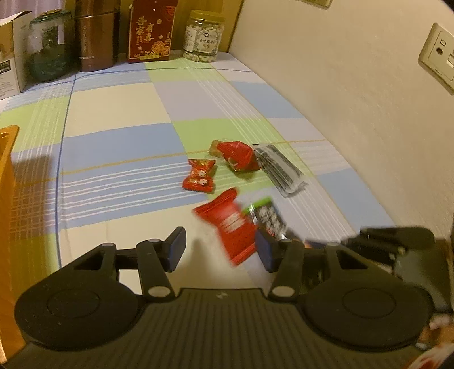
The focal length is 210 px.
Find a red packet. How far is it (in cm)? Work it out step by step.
Location: (237, 232)
Opposite edges: (214, 199), (247, 257)
Apparent size = sqrt((247 - 214)**2 + (257 - 199)**2) = 67 px
Real size ~ 6.9 cm
Depth = focal length * real size / apparent size = 210 * 6.9 / 67 = 21.6 cm
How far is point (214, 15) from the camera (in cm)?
41.8
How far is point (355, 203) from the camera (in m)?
0.29
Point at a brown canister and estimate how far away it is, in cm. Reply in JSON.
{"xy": [96, 19], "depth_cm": 29.2}
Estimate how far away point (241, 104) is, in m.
0.39
